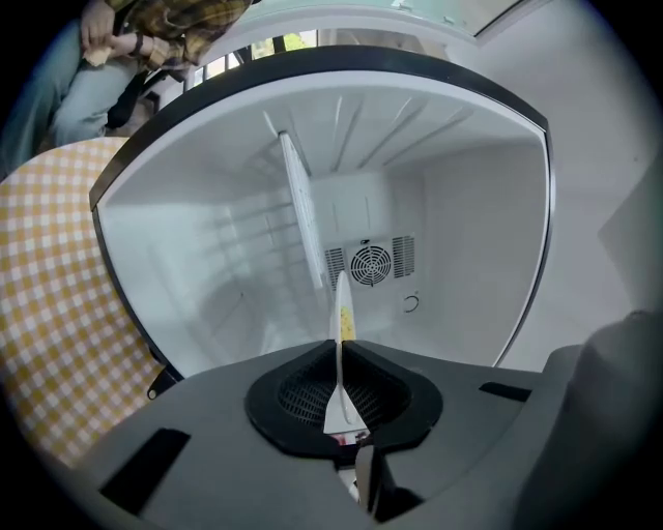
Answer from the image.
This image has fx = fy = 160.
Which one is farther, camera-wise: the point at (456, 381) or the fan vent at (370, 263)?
the fan vent at (370, 263)

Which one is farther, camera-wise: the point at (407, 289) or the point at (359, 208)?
the point at (407, 289)

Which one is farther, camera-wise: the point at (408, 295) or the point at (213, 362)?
the point at (408, 295)

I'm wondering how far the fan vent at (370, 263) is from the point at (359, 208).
10.6 centimeters

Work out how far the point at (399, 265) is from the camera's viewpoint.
30.9 centimeters

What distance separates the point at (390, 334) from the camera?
33.7 centimeters

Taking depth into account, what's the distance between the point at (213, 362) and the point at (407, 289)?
37.7 centimeters

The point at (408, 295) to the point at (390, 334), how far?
10.2 centimeters

